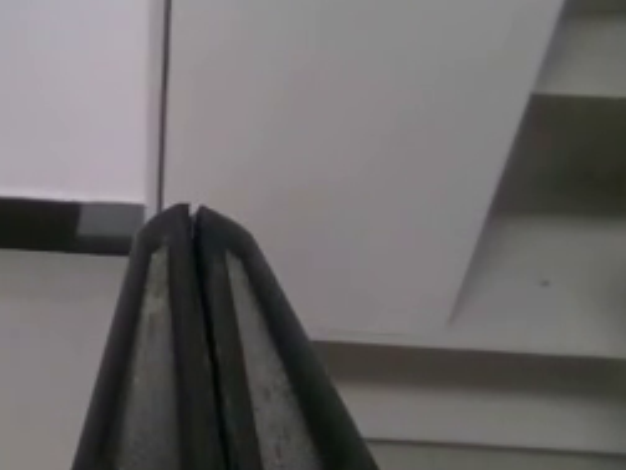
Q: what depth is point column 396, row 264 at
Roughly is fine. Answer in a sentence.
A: The camera is separated from point column 396, row 264 by 714 mm.
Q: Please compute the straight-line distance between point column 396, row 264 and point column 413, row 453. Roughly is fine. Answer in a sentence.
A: Point column 413, row 453 lies at a distance from point column 396, row 264 of about 257 mm.
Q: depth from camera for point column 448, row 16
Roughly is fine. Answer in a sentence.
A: Relative to the camera, point column 448, row 16 sits at a depth of 587 mm.
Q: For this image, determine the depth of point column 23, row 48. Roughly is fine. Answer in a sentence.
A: The camera is separated from point column 23, row 48 by 842 mm.
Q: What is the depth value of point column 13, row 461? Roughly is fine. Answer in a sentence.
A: Along the camera's viewing axis, point column 13, row 461 is 749 mm out.
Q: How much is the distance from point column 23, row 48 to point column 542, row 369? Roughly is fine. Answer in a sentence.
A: The segment joining point column 23, row 48 and point column 542, row 369 has a length of 663 mm.
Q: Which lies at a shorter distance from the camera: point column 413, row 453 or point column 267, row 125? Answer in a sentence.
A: In the depth comparison of point column 413, row 453 and point column 267, row 125, the closer one is point column 267, row 125.
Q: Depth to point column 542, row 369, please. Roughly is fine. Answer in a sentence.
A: Measured from the camera, point column 542, row 369 is 943 mm away.
